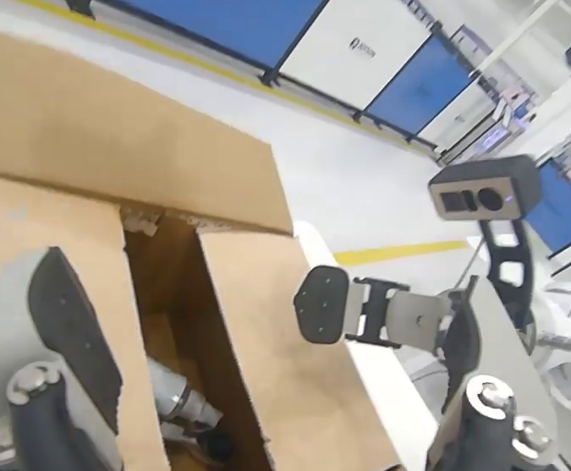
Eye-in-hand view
- front-most of the spot at [525, 136], the smooth silvery cylinder at [176, 398]: the smooth silvery cylinder at [176, 398]
- depth difference (the spot at [201, 138] farther than the spot at [271, 449]): 0.14 metres
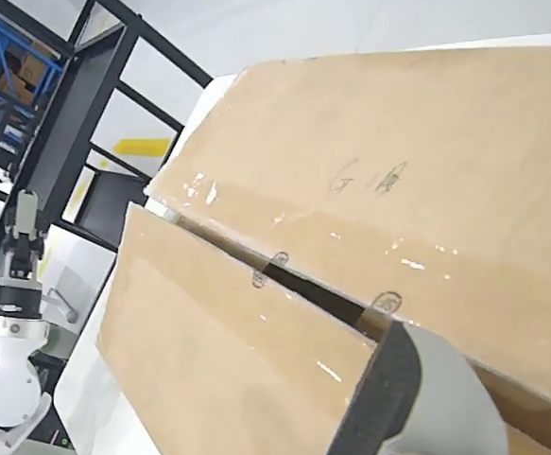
- front-most of the spot at [356, 87], the box at [426, 223]: the box at [426, 223]
- depth difference (the spot at [515, 85] farther than the spot at [366, 440]): 0.11 metres
